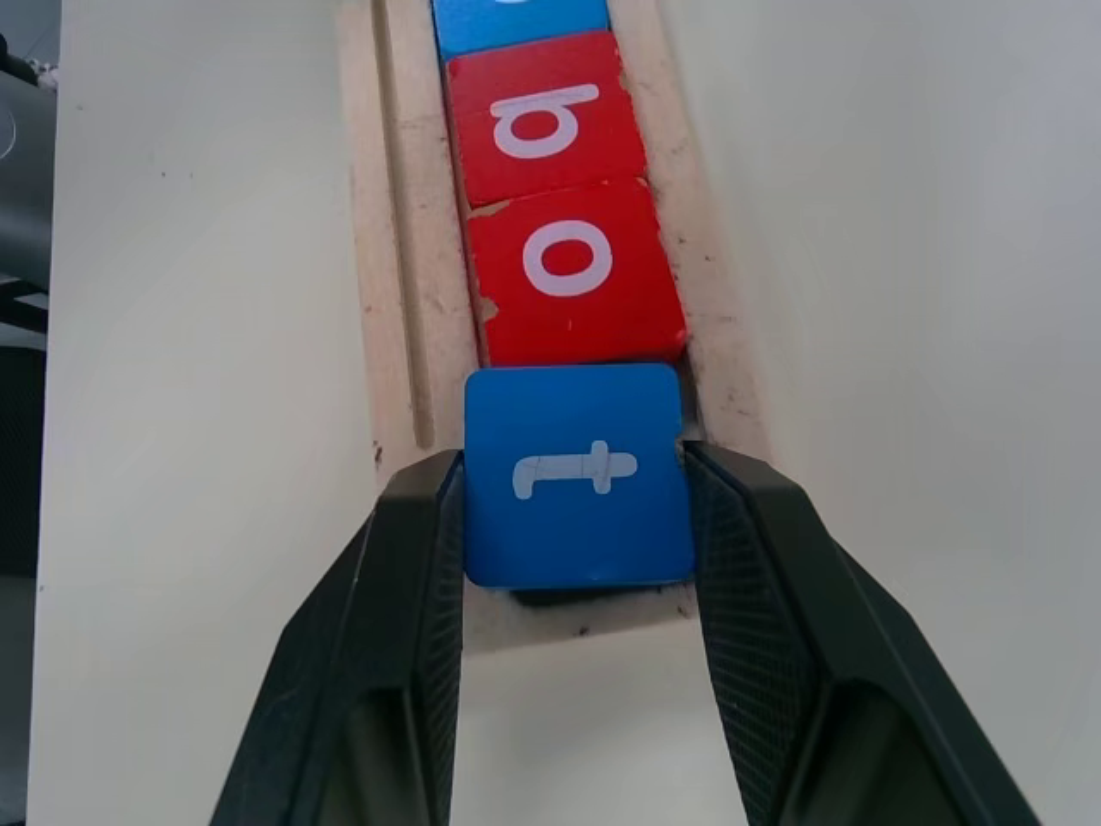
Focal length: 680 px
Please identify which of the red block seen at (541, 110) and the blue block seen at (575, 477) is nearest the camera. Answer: the blue block
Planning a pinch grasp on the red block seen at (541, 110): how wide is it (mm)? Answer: about 32mm
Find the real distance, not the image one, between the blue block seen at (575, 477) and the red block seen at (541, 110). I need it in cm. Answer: about 6.9cm
